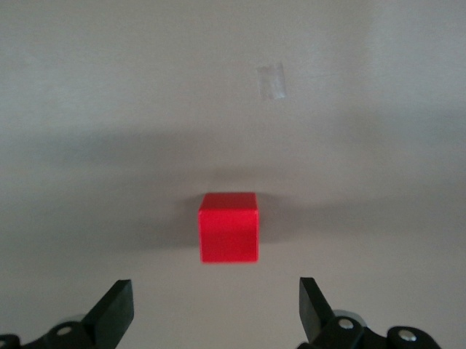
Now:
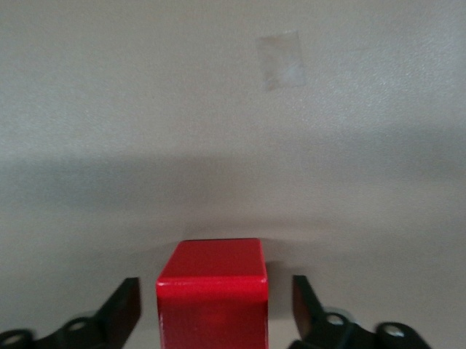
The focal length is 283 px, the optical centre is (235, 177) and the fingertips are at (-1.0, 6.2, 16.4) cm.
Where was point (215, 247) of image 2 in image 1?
[228, 195]
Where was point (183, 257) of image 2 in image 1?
[209, 200]
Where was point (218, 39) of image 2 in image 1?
[230, 67]
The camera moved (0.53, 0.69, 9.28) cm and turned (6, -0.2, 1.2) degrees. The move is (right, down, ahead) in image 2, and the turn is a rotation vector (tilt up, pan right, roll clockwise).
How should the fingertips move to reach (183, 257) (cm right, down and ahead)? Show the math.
In image 1: (209, 200)
Lens distortion: small
Corrected for the turn = (209, 200) rotated by (-6, 0.2, -1.2) degrees = (210, 231)
Disparity in x = 210 − 183 = 27 px
Pixels from centre = 210 − 235 = -25 px
Depth = (focal length × move right − pixels from centre × move ahead) / disparity = (283 × 0.53 − (-25) × 9.28) / 27 = (149.99 − (-232)) / 27 = 381.99 / 27 = 14.1 cm
Right of the camera = (x − centre x) × depth / focal length = (183 − 235) × 14.1 / 283 = -2.6 cm
Down from the camera = (y − centre y) × depth / focal length = (257 − 177) × 14.1 / 283 = 4.0 cm
Offset = (right, down, depth) − fingertips = (-2.6, 4.0, 14.1) − (-1.0, 6.2, 16.4) = (-1.6, -2.2, -2.3) cm
Between the fingers? no
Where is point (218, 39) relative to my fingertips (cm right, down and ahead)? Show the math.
In image 1: (230, 67)
Lens distortion: small
Corrected for the turn = (230, 67) rotated by (-6, 0.2, -1.2) degrees = (229, 100)
Disparity in y = 100 − 39 = 61 px
Pixels from centre = 100 − 177 = -77 px
Depth = (focal length × move down − pixels from centre × move ahead) / disparity = (283 × 0.69 − (-77) × 9.28) / 61 = (195.27 − (-714.56)) / 61 = 909.83 / 61 = 14.9 cm
Right of the camera = (x − centre x) × depth / focal length = (218 − 235) × 14.9 / 283 = -0.9 cm
Down from the camera = (y − centre y) × depth / focal length = (39 − 177) × 14.9 / 283 = -7.3 cm
Offset = (right, down, depth) − fingertips = (-0.9, -7.3, 14.9) − (-1.0, 6.2, 16.4) = (0.1, -13.5, -1.5) cm
Between the fingers? no
